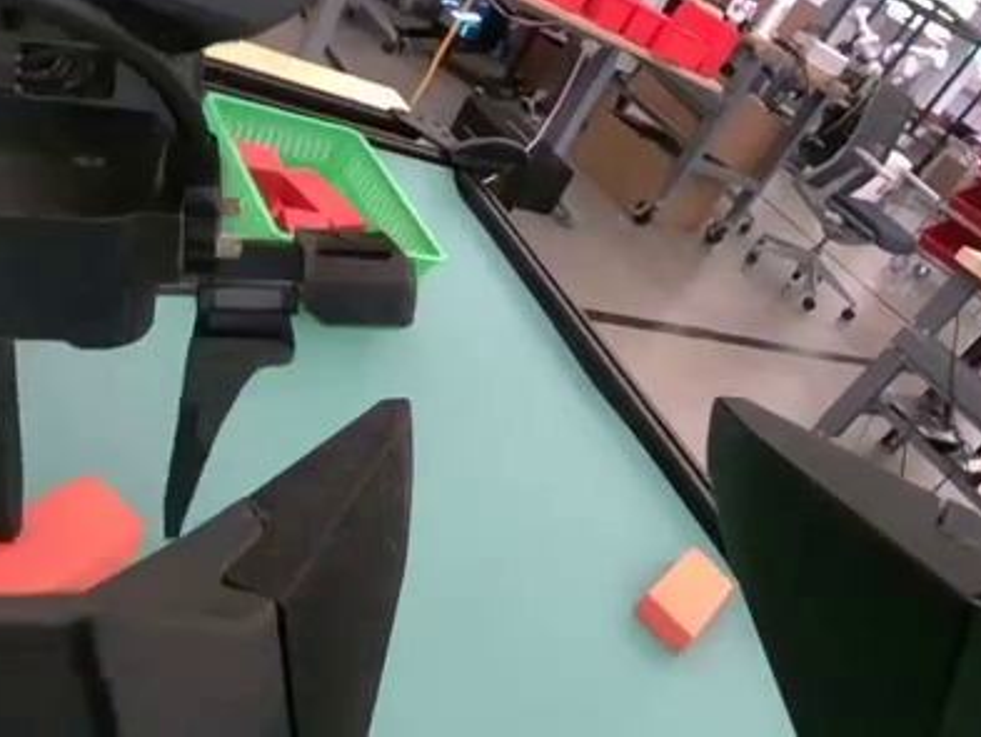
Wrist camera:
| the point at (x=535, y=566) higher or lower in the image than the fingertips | lower |
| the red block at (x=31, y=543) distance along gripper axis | 10.5 centimetres |
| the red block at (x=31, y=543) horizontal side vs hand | left |
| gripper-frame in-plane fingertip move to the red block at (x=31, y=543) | left 14.8 centimetres, down 10.2 centimetres |
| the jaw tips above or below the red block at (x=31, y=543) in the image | above |
